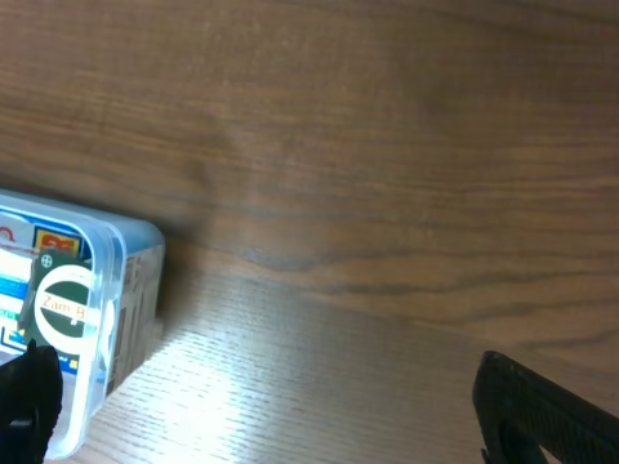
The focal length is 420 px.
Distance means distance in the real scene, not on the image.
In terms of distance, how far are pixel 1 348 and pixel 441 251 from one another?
11.94 inches

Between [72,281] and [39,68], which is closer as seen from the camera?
[72,281]

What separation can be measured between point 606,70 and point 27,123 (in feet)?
1.313

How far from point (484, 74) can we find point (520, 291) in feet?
0.458

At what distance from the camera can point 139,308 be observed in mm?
273

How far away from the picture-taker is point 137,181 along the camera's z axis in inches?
11.83

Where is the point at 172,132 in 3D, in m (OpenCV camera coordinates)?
(-0.100, -0.073, 0.295)

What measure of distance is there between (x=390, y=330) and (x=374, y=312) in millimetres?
16

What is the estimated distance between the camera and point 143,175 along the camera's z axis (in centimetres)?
30.0

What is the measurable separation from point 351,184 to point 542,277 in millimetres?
133

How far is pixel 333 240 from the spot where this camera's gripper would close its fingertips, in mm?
199

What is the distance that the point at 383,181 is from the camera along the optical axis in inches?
11.17

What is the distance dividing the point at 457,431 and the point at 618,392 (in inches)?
3.89

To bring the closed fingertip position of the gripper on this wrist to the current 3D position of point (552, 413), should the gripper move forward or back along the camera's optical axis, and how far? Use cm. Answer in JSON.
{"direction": "back", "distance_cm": 1.9}

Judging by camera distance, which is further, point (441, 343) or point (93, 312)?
point (441, 343)

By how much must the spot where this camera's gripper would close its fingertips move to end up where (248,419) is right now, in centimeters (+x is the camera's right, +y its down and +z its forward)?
(-3.5, 10.3, 20.9)

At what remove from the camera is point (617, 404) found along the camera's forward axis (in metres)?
0.279

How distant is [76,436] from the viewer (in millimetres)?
218

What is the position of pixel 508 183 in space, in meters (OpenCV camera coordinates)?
(0.124, -0.031, 0.276)

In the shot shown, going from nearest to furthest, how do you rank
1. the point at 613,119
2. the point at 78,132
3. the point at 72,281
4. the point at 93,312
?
the point at 93,312
the point at 72,281
the point at 613,119
the point at 78,132

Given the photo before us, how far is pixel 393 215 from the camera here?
0.284 meters

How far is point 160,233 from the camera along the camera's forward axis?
0.299 metres

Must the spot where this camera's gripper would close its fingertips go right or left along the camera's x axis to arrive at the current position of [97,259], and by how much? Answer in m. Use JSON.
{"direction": "left", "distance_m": 0.105}

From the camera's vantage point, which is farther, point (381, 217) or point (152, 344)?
point (152, 344)

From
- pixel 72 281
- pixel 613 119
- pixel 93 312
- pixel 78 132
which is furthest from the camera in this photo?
pixel 78 132

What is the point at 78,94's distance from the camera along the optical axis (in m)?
0.301

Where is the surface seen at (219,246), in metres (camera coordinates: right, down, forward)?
(-0.065, 0.011, 0.298)
